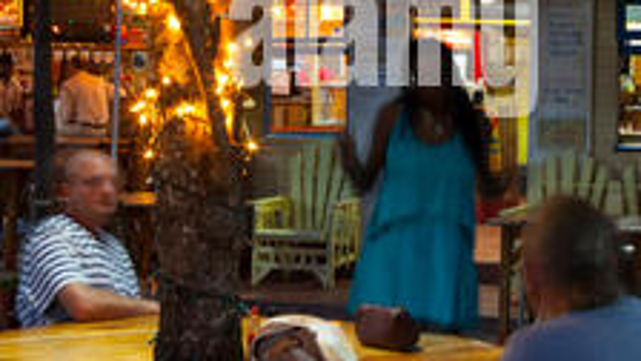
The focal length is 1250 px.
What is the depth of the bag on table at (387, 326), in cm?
382.6
